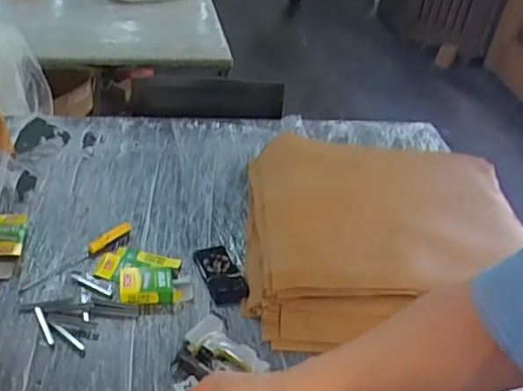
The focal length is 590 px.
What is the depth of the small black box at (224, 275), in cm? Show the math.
Edges: (209, 247), (236, 304)
Physical size ≈ 13.9 cm
Size in pixels = √((236 − 209)² + (304 − 247)²) = 63 px
Depth = focal length × physical size ÷ size in pixels = 590 × 13.9 ÷ 63 = 130.2 cm
